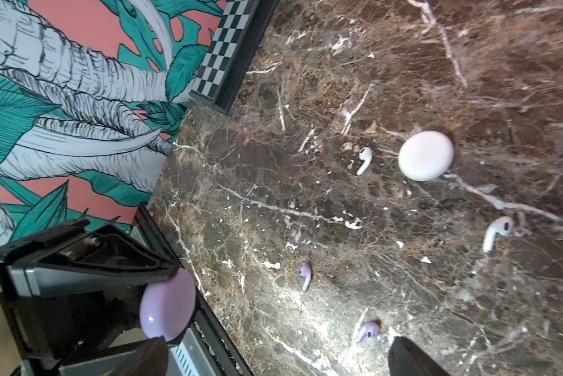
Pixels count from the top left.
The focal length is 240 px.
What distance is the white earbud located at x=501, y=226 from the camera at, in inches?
8.2in.
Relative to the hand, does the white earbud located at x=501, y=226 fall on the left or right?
Right.
